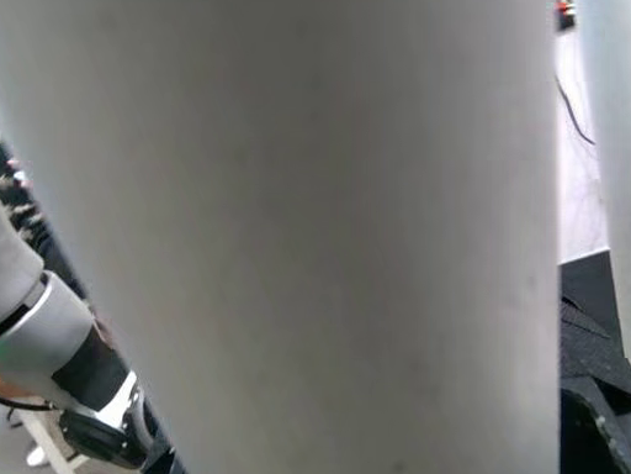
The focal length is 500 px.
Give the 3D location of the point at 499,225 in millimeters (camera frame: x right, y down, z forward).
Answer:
(20, -1, 53)

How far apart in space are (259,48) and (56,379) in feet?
1.092

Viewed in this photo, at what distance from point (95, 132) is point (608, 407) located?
6.7cm

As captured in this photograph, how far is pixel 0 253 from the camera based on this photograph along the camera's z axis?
29.3cm

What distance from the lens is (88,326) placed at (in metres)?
0.325

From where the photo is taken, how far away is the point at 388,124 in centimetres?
4.5

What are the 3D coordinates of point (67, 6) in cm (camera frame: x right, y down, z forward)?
(-2.1, -2.0, 4.3)

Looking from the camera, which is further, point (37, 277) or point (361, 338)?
point (37, 277)

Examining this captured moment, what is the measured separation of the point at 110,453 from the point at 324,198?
0.335 m

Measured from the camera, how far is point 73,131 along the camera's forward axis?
4.9 centimetres

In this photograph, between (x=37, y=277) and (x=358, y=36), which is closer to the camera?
(x=358, y=36)

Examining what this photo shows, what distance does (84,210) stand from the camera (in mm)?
53

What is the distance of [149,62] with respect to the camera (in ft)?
0.142

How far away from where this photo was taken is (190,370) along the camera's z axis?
0.194 ft

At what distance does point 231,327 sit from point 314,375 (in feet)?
0.034

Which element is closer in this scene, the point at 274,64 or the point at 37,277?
the point at 274,64

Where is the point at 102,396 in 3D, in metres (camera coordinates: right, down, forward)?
(-0.135, 0.101, 0.328)

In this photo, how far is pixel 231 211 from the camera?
1.87 inches

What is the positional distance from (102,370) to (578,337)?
12.50 inches

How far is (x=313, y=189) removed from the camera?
4.7 centimetres
